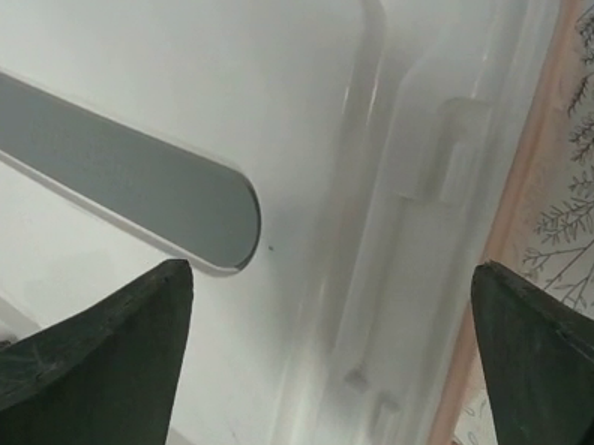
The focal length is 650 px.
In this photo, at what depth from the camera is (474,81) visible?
0.15 meters

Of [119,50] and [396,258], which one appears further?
[119,50]

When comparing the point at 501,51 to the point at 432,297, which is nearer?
the point at 501,51

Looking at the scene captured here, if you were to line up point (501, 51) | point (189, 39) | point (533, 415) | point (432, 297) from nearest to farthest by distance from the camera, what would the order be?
point (533, 415)
point (501, 51)
point (432, 297)
point (189, 39)

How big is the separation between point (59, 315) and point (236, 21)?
15.0 centimetres

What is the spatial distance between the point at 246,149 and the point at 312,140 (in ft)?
0.08

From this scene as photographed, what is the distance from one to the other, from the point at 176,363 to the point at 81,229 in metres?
0.13

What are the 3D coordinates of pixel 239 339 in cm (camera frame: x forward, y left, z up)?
(20.6, 1.8, -3.6)

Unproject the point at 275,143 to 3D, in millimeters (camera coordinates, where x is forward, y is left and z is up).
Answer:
(188, 6, 23)

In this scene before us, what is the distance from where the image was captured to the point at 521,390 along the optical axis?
4.35 inches

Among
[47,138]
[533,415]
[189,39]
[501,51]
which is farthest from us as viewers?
[47,138]

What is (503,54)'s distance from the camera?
0.15 metres

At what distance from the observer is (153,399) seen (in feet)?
0.40

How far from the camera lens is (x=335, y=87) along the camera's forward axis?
0.17 metres

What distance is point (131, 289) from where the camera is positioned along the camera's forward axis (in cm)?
12.3

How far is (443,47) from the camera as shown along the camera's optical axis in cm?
15.4

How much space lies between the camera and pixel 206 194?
0.21 metres

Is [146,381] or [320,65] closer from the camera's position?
[146,381]

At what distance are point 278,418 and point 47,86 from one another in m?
0.16

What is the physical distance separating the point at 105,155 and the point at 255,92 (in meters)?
0.07

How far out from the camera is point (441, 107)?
0.16m

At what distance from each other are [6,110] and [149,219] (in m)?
0.10

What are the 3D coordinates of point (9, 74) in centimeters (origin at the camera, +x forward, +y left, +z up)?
(27.5, 11.9, 6.2)
